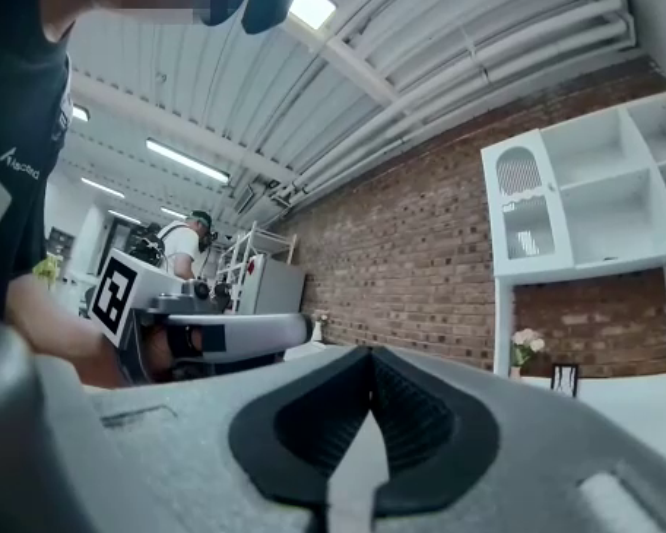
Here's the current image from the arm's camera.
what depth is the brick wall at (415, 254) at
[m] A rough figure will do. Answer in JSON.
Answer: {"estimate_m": 1.57}
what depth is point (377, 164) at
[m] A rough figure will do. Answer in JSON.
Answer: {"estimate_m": 2.26}
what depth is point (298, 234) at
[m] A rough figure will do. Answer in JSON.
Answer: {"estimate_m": 3.49}
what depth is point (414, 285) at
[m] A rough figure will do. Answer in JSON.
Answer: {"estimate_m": 1.53}
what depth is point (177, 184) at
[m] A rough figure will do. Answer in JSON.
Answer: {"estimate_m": 4.42}
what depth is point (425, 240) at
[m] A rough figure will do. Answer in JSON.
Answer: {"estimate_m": 1.52}
